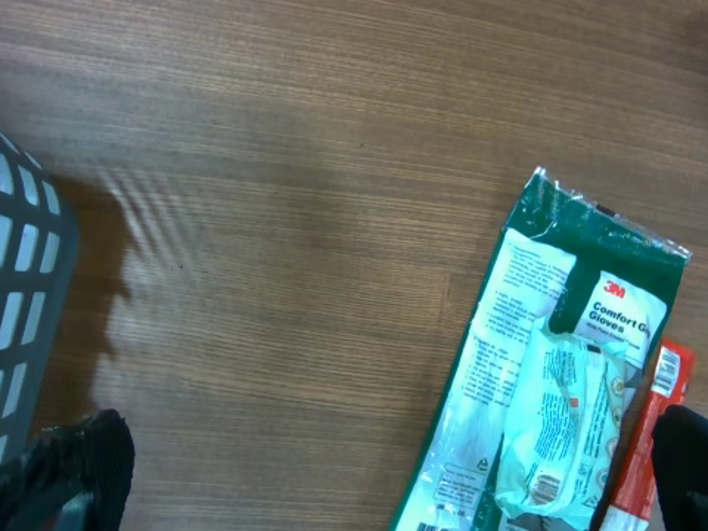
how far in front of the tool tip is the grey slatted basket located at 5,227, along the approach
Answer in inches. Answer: 4.7 in
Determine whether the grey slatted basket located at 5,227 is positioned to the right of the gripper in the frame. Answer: No
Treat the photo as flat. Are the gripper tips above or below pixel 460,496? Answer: Above
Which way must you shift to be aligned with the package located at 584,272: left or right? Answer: Right
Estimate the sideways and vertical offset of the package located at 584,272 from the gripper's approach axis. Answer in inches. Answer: 4.9 in right and 2.9 in down
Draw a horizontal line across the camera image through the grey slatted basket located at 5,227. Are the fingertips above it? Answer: No
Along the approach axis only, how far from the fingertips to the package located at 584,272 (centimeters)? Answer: 22.1 cm
